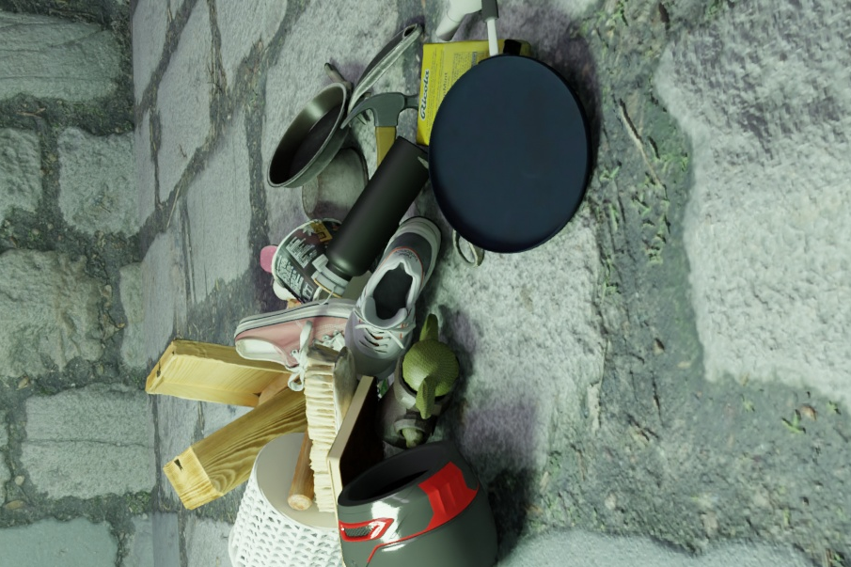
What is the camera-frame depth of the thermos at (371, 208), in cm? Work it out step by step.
Edge pixels: (419, 145), (318, 299)
Real span across the view: about 23.3 cm
Span in the image = sqrt((419 - 318)^2 + (299 - 145)^2) = 184 px
Focal length: about 860 px
Depth = focal length * real span / span in the image = 860 * 23.3 / 184 = 108.9 cm
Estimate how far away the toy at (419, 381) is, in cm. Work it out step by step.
Edge pixels: (439, 325), (382, 439)
Real span across the view: about 15.7 cm
Span in the image = sqrt((439 - 382)^2 + (439 - 325)^2) = 127 px
Depth = focal length * real span / span in the image = 860 * 15.7 / 127 = 106.3 cm
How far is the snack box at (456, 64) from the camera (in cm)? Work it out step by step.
Edge pixels: (417, 141), (529, 44)
Real span across the view: about 16.9 cm
Span in the image = sqrt((529 - 417)^2 + (141 - 44)^2) = 148 px
Depth = focal length * real span / span in the image = 860 * 16.9 / 148 = 98.2 cm
